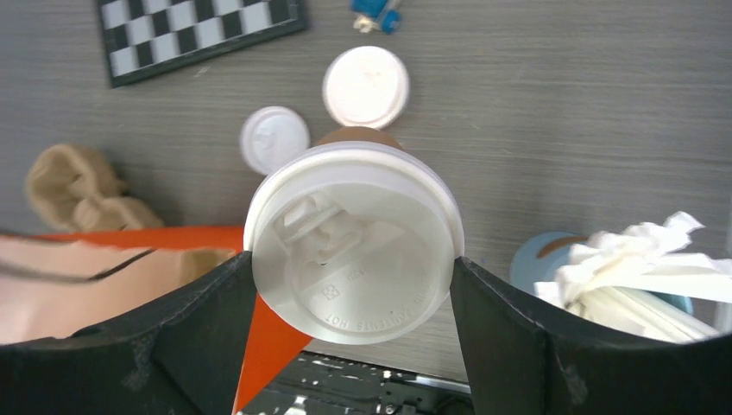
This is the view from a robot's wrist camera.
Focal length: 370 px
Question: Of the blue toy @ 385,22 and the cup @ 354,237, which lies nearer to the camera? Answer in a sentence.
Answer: Looking at the blue toy @ 385,22 and the cup @ 354,237, the camera sits closer to the cup.

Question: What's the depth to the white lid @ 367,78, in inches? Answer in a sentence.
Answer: Along the camera's viewing axis, the white lid @ 367,78 is 15.2 in out.

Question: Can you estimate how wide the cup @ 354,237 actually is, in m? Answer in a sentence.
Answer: Width-wise, the cup @ 354,237 comes in at 0.084 m.

